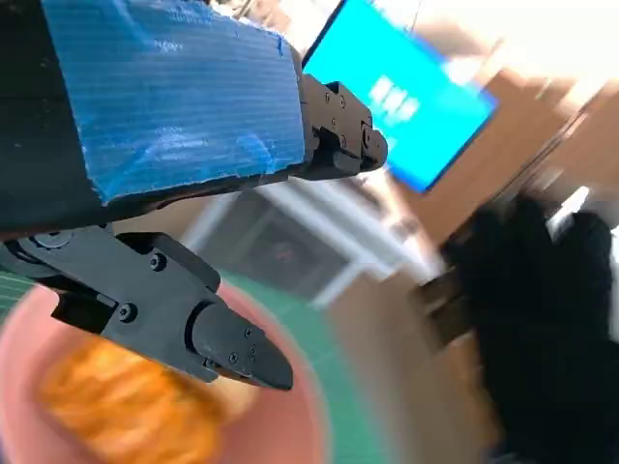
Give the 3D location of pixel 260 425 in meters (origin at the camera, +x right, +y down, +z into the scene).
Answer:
(-0.035, 0.141, 0.278)

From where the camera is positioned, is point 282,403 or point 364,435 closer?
point 282,403

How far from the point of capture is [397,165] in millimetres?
1237

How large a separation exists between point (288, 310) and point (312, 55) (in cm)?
82.7

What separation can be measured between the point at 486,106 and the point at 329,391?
108.1cm

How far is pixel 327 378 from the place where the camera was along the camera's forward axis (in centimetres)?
47.5

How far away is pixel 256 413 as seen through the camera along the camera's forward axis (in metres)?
0.28

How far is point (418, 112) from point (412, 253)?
439 mm

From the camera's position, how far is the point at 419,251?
4.066ft

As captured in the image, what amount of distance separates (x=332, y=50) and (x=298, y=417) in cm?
103.8

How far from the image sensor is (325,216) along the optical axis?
1.13 m

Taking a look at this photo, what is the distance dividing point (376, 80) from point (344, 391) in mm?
938

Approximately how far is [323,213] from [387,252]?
23.0cm

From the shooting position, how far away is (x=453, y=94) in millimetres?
1167

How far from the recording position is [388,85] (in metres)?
1.14

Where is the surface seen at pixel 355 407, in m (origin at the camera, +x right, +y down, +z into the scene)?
(0.059, 0.215, 0.469)

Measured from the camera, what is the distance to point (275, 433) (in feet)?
0.89

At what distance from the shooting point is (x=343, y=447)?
39.6 cm

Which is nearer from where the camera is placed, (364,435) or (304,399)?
(304,399)

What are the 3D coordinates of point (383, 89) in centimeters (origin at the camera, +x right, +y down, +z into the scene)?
(22.7, -43.7, 113.9)

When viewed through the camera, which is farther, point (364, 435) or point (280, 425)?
point (364, 435)
